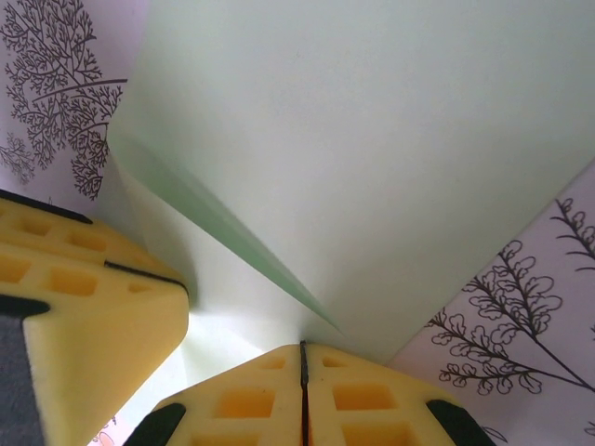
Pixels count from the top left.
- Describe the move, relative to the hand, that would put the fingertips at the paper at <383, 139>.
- right: 1.5 cm / up: 5.7 cm / forward: 0.1 cm
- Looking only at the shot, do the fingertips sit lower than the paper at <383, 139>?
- yes
